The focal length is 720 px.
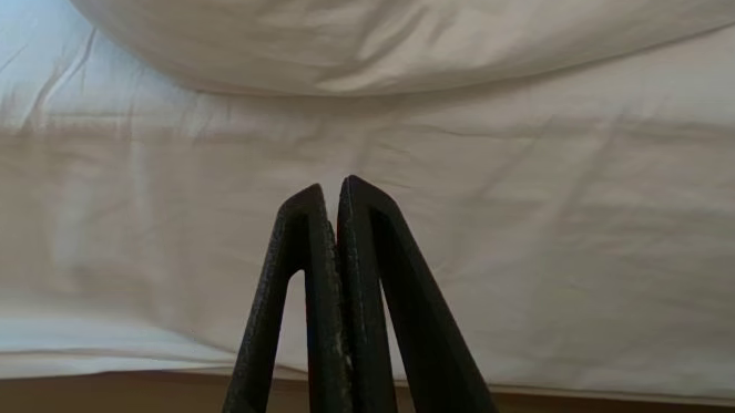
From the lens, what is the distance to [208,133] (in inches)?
16.80

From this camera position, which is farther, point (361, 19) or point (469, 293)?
point (469, 293)

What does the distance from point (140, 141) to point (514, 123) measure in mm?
219

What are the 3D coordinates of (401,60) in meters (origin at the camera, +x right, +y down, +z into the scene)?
(0.016, -0.077, 0.394)

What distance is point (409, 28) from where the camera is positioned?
15.34 inches

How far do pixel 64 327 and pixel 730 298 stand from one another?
1.511 ft

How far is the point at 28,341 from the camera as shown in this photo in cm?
53.8

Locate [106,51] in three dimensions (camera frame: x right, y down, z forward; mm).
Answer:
(-159, -95, 430)

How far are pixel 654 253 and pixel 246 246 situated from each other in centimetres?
25.0

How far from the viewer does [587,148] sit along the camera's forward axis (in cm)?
42.6

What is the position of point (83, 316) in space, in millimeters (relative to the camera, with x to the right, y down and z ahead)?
(-218, 84, 532)

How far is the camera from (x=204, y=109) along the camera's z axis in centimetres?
42.1

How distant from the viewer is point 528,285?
0.478 metres

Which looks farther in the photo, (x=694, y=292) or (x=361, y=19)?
(x=694, y=292)

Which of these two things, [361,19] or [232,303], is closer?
[361,19]

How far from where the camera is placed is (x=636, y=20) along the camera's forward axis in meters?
0.429

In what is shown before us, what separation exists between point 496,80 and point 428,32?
0.052m

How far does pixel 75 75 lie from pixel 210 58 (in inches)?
4.42

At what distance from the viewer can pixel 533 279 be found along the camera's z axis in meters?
0.476

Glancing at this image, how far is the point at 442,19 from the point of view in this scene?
39.7 cm

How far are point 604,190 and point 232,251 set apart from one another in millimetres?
231
